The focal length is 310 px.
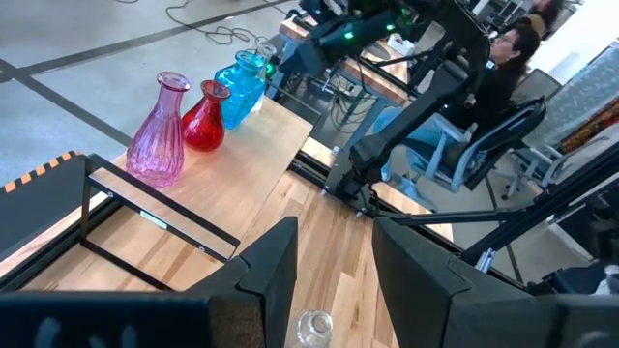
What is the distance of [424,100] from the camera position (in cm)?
66.4

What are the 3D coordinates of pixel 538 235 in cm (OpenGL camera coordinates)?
(240.2, -62.1, -328.5)

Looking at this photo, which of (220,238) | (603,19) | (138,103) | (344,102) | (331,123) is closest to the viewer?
(220,238)

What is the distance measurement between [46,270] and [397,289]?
0.51m

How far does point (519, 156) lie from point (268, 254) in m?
4.36

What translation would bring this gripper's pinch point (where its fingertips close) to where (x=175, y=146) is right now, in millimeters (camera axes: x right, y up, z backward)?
(-183, 58, -287)

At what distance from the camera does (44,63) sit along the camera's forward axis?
1.83m

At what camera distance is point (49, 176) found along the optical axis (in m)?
1.35

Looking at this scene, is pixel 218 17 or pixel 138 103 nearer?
pixel 138 103

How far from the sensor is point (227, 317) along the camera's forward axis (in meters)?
0.04

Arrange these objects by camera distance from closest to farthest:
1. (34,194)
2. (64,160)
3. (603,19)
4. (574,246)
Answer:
(34,194)
(64,160)
(574,246)
(603,19)

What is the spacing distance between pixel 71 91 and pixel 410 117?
1.97 m

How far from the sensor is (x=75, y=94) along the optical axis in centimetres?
178.2

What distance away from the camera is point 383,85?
1.64 metres

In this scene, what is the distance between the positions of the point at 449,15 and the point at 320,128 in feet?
7.13

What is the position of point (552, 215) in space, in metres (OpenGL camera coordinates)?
(0.538, -0.086, -0.691)

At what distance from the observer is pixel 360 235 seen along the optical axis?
2.474ft

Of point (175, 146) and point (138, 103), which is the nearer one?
point (175, 146)

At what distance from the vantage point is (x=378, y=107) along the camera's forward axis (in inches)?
66.45

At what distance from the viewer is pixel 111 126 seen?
5.711 feet

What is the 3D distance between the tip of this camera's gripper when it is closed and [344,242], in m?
0.62

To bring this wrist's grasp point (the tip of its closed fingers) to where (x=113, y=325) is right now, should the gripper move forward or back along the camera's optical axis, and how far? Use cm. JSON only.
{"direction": "back", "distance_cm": 7.5}

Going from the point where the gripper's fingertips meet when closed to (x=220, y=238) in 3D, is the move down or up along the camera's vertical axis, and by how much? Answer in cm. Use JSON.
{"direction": "down", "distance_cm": 5.4}

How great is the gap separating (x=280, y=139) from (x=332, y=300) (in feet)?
1.06

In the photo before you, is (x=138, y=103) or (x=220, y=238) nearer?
(x=220, y=238)

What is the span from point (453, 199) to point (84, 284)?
2.98 metres

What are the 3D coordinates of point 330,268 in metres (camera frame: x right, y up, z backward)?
(0.039, -0.188, -0.643)
